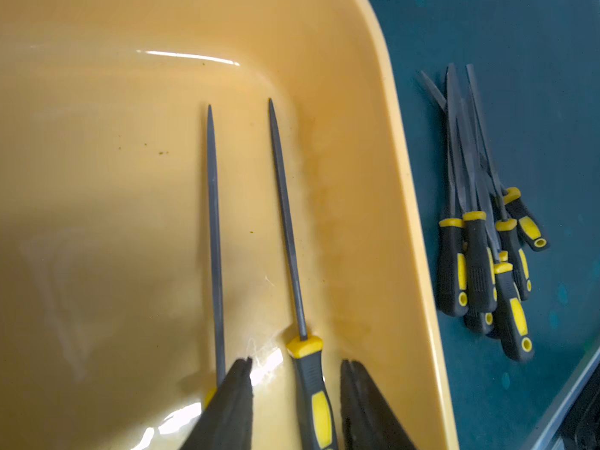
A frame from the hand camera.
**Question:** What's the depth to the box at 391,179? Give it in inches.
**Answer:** 4.0 inches, roughly.

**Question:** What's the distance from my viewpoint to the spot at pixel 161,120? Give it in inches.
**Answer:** The camera is 4.9 inches from the spot at pixel 161,120.

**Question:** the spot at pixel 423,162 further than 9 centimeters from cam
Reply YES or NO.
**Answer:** YES

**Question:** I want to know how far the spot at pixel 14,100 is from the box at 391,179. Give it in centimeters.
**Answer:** That's roughly 13.8 centimeters.

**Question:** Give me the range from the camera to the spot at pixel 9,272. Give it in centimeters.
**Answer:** Close to 10.0 centimeters.

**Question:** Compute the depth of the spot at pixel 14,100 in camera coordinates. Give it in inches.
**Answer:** Looks like 4.0 inches.

